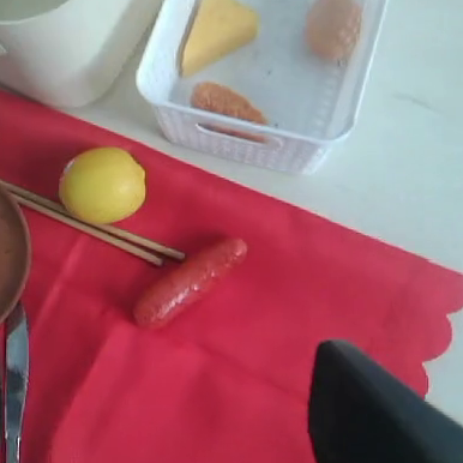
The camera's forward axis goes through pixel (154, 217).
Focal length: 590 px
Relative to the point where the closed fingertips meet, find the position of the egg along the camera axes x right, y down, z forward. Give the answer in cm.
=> (13.5, -18.3, 33.3)
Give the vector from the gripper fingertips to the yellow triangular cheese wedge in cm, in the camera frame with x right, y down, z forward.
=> (5.6, -18.6, 34.6)
